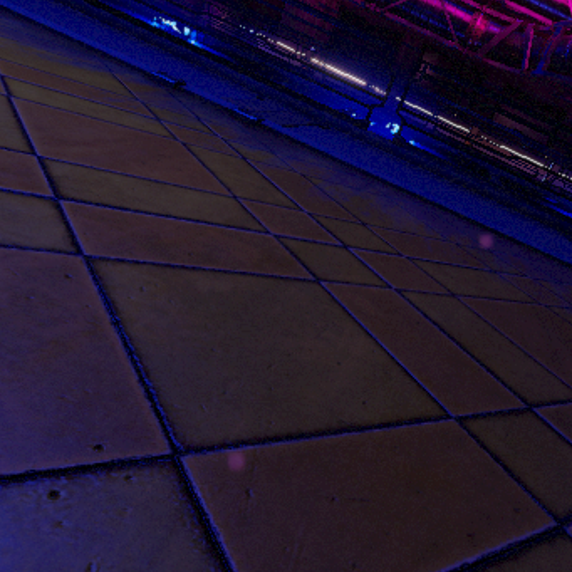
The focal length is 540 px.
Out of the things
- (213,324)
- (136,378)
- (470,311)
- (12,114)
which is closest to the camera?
(136,378)

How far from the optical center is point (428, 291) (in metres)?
2.65

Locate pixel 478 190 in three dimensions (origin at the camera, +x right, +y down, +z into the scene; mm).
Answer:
(3093, -1500, 8286)

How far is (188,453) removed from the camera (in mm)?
1139

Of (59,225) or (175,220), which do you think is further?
(175,220)

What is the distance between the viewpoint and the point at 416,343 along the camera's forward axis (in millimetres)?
2022

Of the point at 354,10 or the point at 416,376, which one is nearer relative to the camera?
the point at 416,376

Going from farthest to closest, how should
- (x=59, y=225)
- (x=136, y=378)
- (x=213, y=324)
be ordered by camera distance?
(x=59, y=225)
(x=213, y=324)
(x=136, y=378)

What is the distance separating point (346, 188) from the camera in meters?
4.20

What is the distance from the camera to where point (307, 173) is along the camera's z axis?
418 cm

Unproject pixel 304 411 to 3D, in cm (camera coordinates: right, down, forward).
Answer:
(6, 33, 139)

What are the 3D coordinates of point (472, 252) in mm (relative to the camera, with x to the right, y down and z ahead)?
(1385, -241, 3818)

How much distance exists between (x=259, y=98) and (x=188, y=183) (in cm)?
576

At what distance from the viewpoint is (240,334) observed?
1.66m

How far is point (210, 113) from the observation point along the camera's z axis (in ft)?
16.2

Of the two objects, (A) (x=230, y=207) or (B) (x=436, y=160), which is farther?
(B) (x=436, y=160)

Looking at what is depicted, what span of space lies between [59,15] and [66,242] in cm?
720

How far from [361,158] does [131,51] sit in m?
3.21

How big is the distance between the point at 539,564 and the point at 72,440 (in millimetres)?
1042

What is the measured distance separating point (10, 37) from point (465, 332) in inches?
163

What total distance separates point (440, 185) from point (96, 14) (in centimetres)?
598

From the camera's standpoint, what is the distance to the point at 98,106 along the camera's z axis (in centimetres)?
365

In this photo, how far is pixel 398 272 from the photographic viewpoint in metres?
2.75
